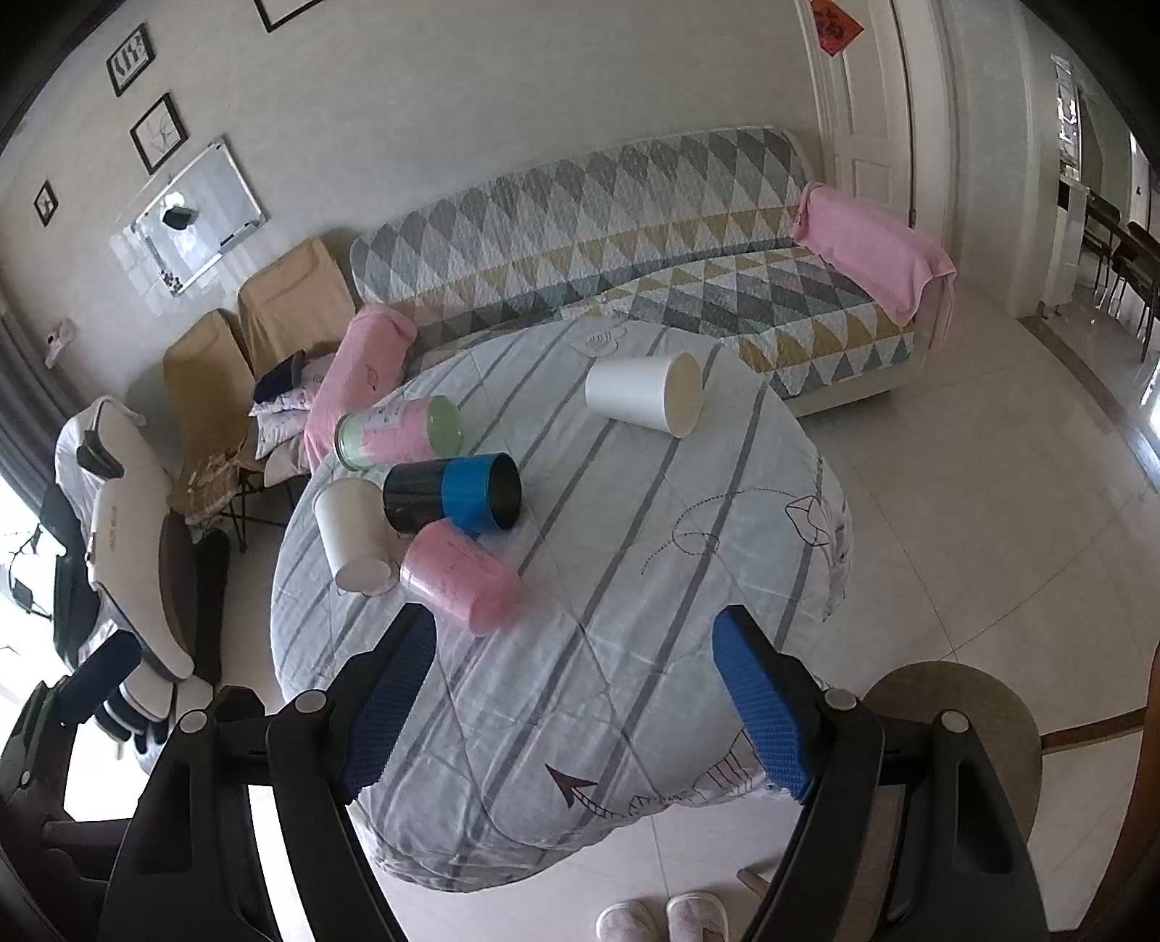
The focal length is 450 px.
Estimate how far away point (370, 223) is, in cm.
123.7
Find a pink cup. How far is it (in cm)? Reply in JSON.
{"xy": [449, 574], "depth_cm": 28.9}
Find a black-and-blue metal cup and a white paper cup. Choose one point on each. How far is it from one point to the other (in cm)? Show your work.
Black-and-blue metal cup: at (477, 492), depth: about 32.8 cm
White paper cup: at (658, 393), depth: about 33.5 cm
Difference across the image: about 15.7 cm
Depth difference = 33.5 - 32.8 = 0.7 cm
Total distance = sqrt(difference across the image^2 + depth difference^2) = sqrt(15.7^2 + 0.7^2) = 15.7 cm
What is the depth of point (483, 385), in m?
0.512
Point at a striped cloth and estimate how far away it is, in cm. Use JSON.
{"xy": [589, 717], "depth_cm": 25.8}
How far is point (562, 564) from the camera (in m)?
0.336
